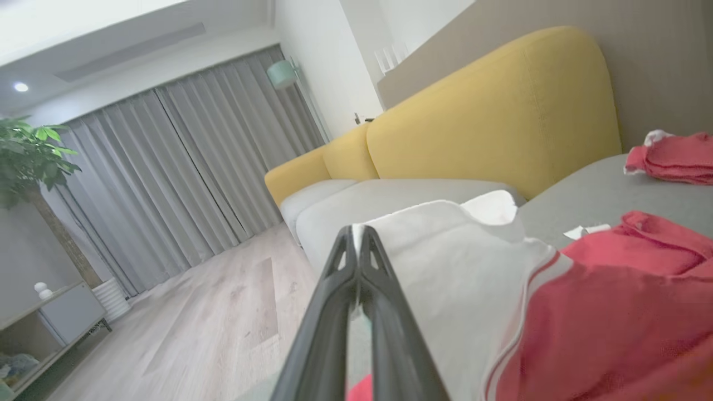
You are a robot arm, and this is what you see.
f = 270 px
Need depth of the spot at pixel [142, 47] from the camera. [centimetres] ~273.9 cm.
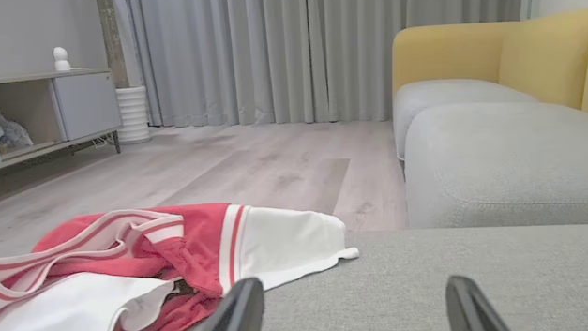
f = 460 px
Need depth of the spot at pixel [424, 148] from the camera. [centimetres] ~111.5 cm.
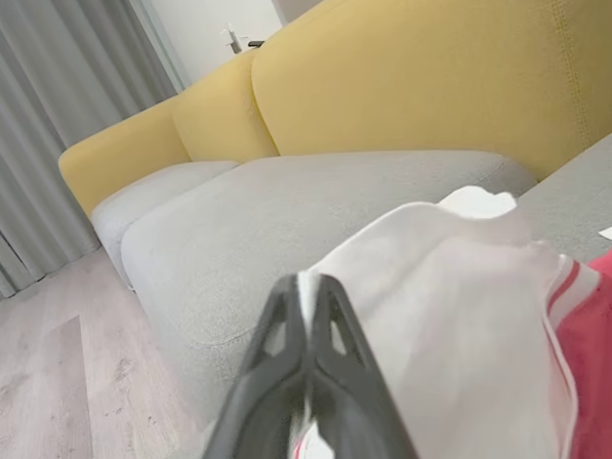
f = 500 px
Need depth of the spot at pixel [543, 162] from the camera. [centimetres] ~76.7 cm.
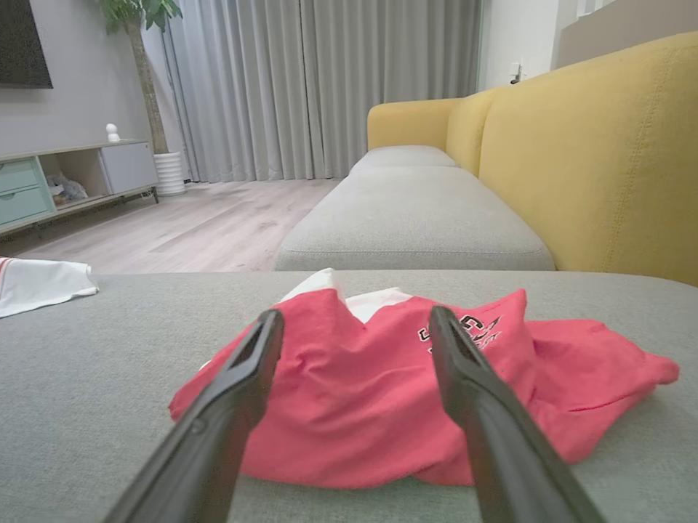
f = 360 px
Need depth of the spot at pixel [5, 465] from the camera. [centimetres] ~21.5 cm.
